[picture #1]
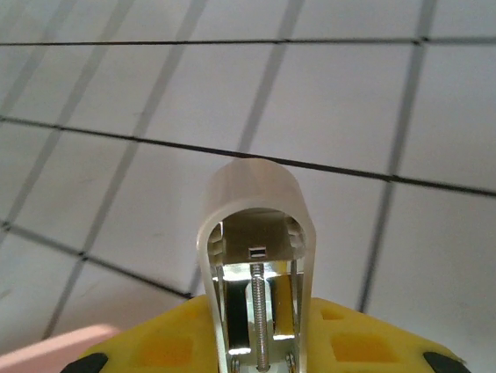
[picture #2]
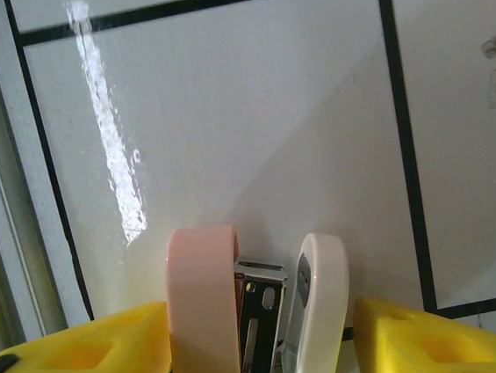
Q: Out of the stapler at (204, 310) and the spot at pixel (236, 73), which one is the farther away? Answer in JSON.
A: {"answer": "spot at pixel (236, 73)"}
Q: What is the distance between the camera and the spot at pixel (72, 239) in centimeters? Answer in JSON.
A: {"answer_cm": 10}
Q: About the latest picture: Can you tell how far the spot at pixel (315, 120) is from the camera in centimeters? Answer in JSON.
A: {"answer_cm": 10}
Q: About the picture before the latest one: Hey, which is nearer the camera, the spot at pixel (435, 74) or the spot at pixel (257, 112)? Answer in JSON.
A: {"answer": "spot at pixel (435, 74)"}
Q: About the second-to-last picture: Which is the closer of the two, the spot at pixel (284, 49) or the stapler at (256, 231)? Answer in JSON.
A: {"answer": "stapler at (256, 231)"}
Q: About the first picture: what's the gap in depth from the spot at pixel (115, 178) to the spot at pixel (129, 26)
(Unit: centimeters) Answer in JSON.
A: {"answer_cm": 8}
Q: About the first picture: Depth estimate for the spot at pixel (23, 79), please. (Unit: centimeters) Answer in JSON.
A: {"answer_cm": 39}
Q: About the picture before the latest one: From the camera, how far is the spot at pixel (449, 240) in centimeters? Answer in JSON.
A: {"answer_cm": 18}
